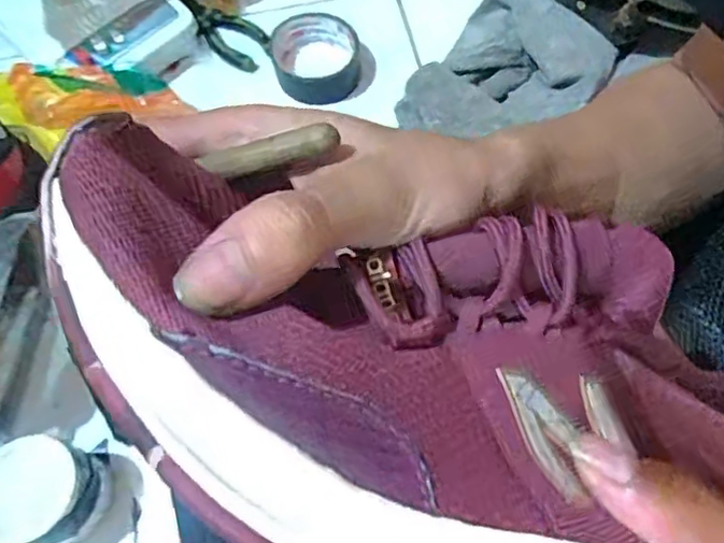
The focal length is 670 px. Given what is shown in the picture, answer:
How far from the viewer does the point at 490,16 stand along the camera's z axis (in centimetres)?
62.9

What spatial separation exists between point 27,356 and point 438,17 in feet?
1.700

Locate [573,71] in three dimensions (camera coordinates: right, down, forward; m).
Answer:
(0.191, -0.180, 0.571)

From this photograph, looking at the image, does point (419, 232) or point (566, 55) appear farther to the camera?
point (566, 55)

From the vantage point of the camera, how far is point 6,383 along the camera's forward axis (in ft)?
1.772

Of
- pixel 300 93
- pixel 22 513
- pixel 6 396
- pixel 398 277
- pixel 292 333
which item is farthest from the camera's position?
pixel 300 93

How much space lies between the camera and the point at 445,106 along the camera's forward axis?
563 millimetres

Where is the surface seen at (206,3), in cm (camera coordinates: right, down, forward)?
(-15.8, -27.4, 67.6)

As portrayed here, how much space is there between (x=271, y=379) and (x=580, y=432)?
9.2 cm

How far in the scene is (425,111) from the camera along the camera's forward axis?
1.828 ft

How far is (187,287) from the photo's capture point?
15.0cm

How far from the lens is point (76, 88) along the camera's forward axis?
560 mm

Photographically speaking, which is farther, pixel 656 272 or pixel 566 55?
pixel 566 55

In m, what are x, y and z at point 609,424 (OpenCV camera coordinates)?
(0.070, 0.043, 0.189)

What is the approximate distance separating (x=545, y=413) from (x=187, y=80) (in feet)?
1.841

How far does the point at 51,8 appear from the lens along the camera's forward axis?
634 millimetres

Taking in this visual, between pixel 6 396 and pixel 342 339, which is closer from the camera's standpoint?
pixel 342 339

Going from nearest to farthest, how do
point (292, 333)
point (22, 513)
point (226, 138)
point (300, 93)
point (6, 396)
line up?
point (292, 333) < point (226, 138) < point (22, 513) < point (6, 396) < point (300, 93)

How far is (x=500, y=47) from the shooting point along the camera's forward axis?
0.604 metres

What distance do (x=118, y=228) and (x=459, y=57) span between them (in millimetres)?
541

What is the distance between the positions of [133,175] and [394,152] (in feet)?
0.240

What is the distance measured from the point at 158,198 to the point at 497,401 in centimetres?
9.8

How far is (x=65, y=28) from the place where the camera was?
0.649 m
